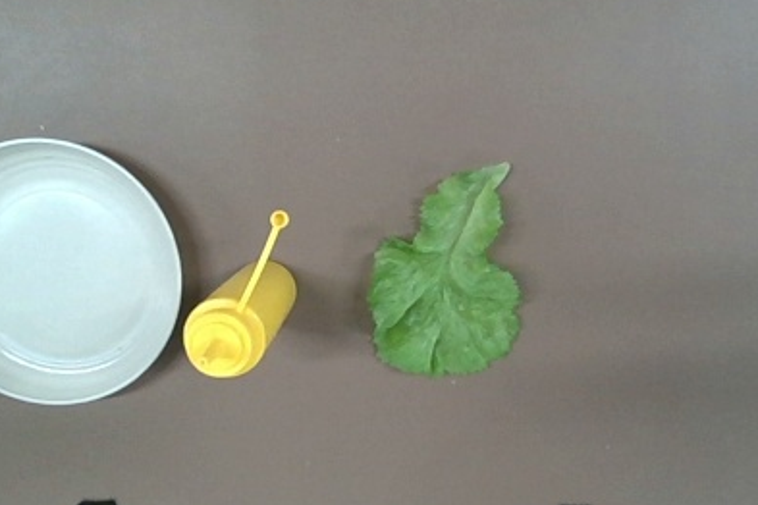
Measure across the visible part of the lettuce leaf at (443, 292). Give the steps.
Actual size ≈ 13.8 cm
Endpoints: (434, 191), (451, 372)
Size in pixels = √((451 - 434)² + (372 - 191)²) = 182 px
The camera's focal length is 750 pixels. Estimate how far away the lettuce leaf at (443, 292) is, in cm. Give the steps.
Depth = focal length · actual size / size in pixels = 750 · 13.8 / 182 = 56.9 cm
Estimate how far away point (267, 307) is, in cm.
45.8
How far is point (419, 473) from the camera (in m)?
0.59
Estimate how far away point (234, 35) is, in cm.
53.7
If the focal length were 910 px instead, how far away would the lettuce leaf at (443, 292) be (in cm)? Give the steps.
Depth = focal length · actual size / size in pixels = 910 · 13.8 / 182 = 69.0 cm
